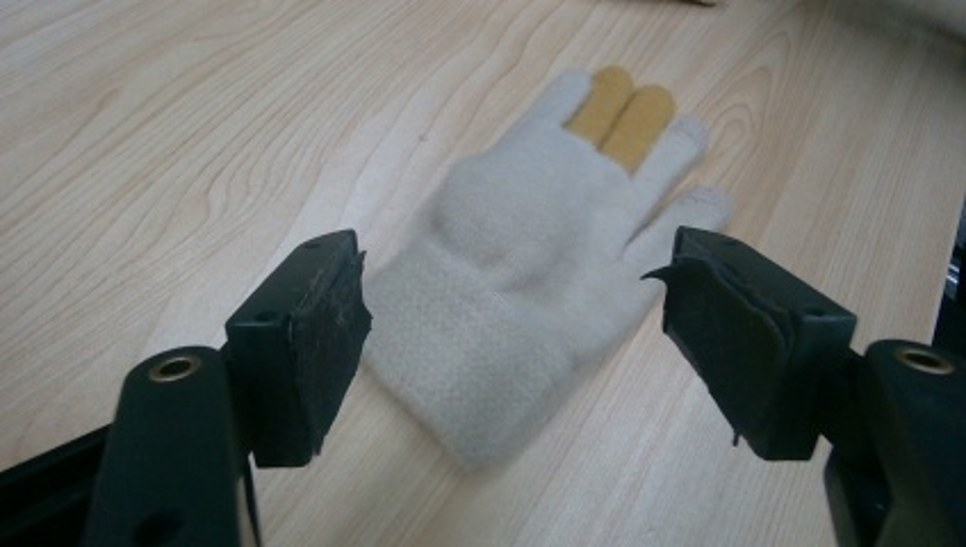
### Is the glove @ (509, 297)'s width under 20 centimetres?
yes

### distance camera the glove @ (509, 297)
18.0 centimetres

